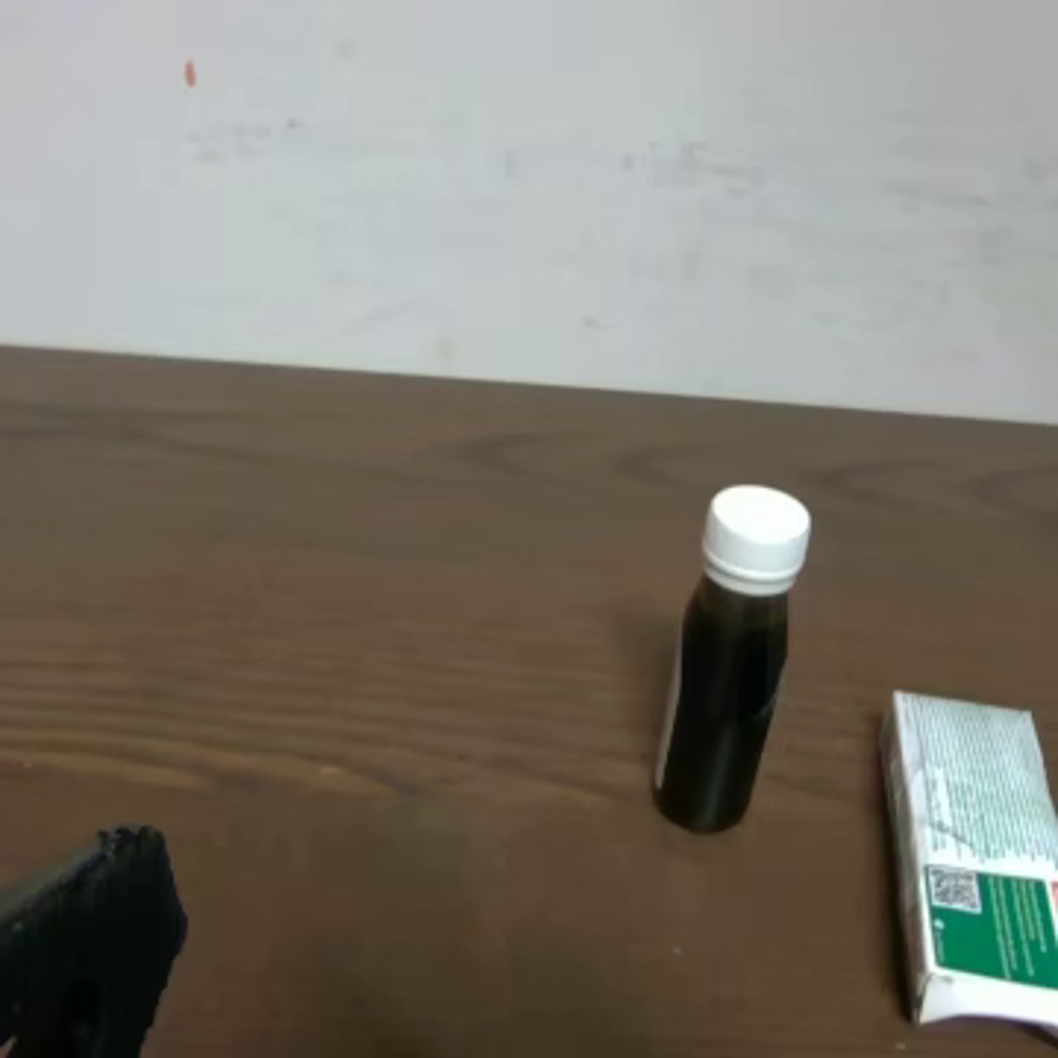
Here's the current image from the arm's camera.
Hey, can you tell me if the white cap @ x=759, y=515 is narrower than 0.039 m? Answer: Yep.
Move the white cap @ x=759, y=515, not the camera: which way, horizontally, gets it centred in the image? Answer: Left.
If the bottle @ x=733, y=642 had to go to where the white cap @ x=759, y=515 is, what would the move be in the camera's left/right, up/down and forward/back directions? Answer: 0.006 m right; 0.037 m up; 0.009 m back.
